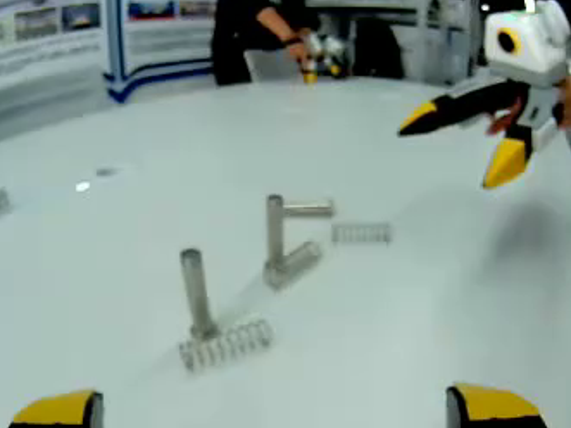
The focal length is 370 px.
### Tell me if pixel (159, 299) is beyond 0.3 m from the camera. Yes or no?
no

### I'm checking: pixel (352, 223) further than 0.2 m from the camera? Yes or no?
yes

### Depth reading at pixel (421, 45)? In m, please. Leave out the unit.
2.045

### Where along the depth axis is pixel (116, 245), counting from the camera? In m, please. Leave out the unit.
0.303

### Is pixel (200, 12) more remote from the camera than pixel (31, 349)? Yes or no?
yes

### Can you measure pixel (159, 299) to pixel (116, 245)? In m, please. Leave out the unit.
0.094

